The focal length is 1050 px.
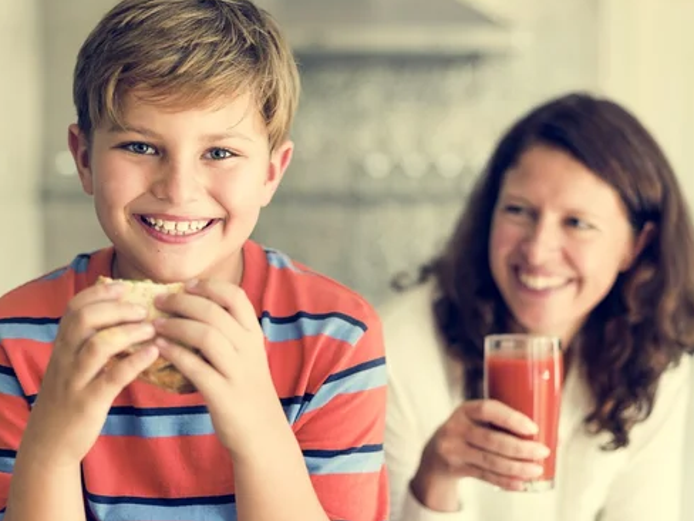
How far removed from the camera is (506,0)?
11.3 ft

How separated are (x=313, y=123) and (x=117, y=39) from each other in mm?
2422

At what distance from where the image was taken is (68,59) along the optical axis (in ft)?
11.4

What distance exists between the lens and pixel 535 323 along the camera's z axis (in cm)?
168

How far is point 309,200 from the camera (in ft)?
11.2

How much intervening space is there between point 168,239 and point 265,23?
0.84 ft

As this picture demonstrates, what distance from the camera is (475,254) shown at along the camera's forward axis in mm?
1836

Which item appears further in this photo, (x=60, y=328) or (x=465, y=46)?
(x=465, y=46)

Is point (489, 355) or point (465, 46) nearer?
point (489, 355)

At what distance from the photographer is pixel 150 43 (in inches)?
39.5

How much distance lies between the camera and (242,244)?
3.66 feet

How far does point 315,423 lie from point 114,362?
0.82 feet

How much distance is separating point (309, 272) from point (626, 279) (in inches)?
30.3

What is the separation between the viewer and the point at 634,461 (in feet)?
5.60

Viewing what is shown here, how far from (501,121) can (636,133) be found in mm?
1745

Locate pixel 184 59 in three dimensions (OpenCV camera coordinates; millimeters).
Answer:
(-155, -192, 998)

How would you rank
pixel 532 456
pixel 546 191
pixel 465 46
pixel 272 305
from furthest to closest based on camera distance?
pixel 465 46
pixel 546 191
pixel 532 456
pixel 272 305

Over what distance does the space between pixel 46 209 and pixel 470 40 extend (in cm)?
148

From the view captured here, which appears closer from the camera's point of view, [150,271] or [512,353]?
[150,271]

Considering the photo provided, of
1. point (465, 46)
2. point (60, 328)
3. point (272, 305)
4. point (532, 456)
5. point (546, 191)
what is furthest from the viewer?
point (465, 46)

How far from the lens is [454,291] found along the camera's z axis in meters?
1.80

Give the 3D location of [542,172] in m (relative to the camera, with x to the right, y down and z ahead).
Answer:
(0.31, -0.14, 1.68)

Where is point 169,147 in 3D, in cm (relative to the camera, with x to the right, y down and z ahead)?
(-17, -11, 99)
